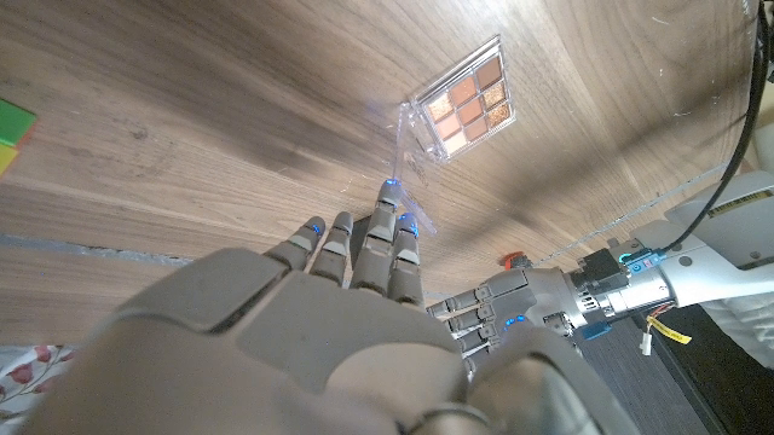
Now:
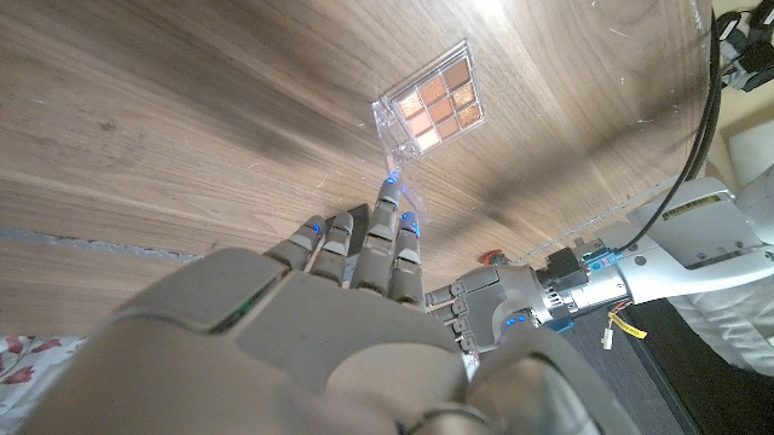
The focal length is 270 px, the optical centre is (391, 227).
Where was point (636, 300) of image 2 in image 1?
[680, 303]
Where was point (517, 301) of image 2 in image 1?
[547, 305]
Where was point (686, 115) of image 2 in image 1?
[725, 106]
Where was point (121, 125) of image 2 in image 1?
[153, 133]
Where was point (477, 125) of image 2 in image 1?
[506, 124]
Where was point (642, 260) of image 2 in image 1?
[688, 260]
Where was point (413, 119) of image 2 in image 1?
[442, 121]
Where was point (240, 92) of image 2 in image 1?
[270, 96]
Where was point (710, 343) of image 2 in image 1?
[743, 346]
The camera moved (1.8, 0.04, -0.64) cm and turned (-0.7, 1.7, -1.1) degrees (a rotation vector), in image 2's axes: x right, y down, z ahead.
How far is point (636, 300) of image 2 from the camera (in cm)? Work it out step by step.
In image 1: (680, 303)
Lens distortion: small
Without the rotation = (680, 303) rotated by (0.7, -1.7, 1.1) degrees = (661, 302)
Shift in x = 661 − 636 = 25 px
Pixels from centre = 661 − 391 = 270 px
Depth = (focal length × move right − pixels from centre × move ahead) / shift = (270 × 1.8 − 270 × (-0.64)) / 25 = (486 − (-172.8)) / 25 = 658.8 / 25 = 26.4 cm
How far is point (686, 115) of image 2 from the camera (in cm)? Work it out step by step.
In image 1: (725, 106)
Lens distortion: small, but non-square pixels can throw off triangulation
Depth ≈ 29.6 cm
